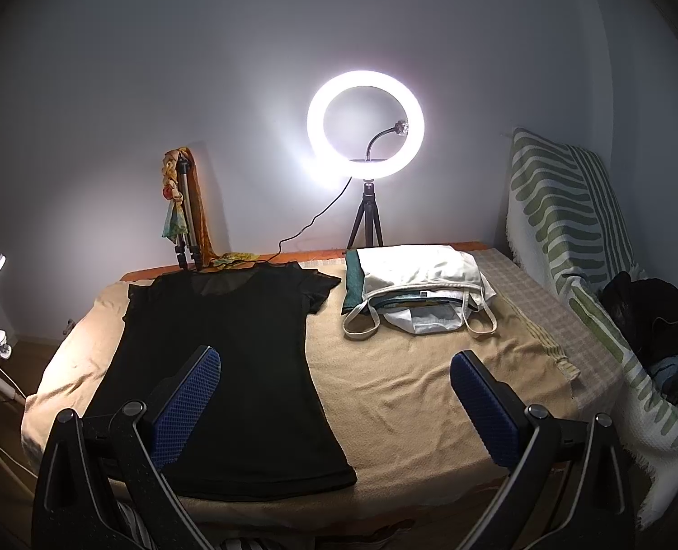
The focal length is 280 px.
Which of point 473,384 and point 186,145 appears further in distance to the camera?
point 186,145

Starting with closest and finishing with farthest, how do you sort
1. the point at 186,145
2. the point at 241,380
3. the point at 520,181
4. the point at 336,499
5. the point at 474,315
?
the point at 336,499 → the point at 241,380 → the point at 474,315 → the point at 186,145 → the point at 520,181

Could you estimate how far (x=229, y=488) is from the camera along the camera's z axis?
0.761ft

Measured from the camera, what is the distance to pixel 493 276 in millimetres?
644

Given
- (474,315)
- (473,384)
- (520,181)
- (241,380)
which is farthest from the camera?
(520,181)

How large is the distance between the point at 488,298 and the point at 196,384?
525 mm

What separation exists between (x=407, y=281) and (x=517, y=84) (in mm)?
764

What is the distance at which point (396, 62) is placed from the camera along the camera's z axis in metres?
0.552

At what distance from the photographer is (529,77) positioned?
0.569 metres

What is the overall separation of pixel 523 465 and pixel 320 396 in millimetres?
349

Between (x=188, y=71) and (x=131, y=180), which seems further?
(x=131, y=180)

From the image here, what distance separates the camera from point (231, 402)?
34.5cm

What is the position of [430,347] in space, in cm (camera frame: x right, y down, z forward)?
(15.3, 12.2, 43.8)

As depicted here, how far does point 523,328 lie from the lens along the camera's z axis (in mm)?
448

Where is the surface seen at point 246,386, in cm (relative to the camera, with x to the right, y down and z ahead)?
(-13.6, 16.6, 37.2)

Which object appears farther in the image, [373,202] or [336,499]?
[373,202]

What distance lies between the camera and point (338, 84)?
0.491 metres

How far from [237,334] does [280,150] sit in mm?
460

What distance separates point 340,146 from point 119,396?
694mm

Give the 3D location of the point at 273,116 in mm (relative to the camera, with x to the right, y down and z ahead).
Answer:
(-162, -395, 598)

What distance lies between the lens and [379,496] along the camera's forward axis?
0.775ft

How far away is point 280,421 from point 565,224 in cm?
82.9

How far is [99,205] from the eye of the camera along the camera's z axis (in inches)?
23.86
